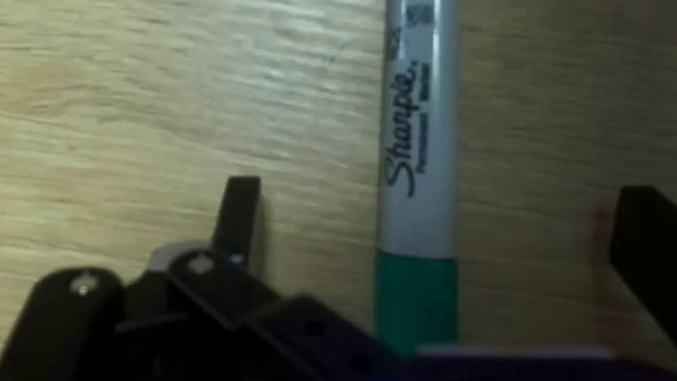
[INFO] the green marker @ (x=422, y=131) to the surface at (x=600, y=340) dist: 76 millimetres
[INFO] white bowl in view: false
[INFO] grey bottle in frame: false
